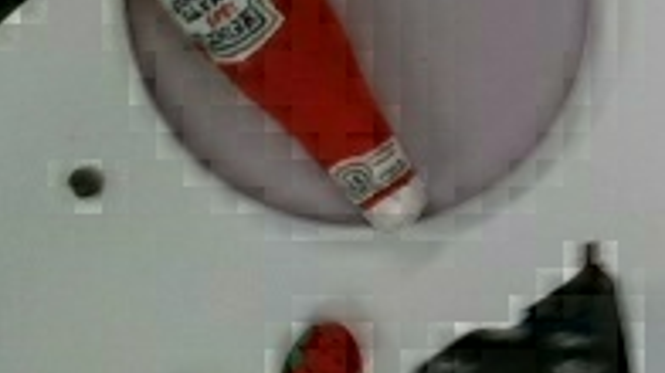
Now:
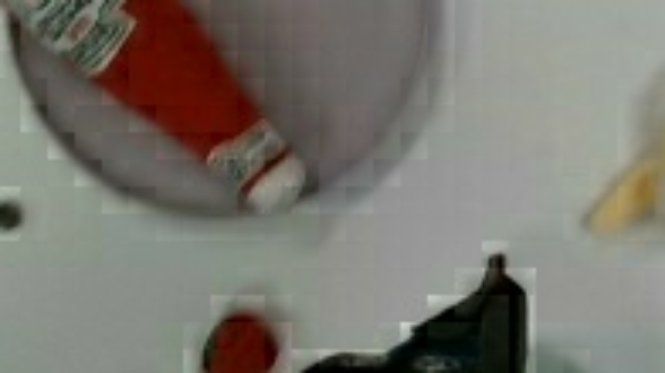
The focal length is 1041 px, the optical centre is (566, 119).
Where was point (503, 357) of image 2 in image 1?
on the gripper
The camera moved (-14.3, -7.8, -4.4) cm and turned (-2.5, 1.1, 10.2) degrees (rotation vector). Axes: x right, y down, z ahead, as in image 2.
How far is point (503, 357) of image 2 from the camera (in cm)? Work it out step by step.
Same point in image 1: it moves with the camera, so can't triangulate
Depth ≈ 12.8 cm
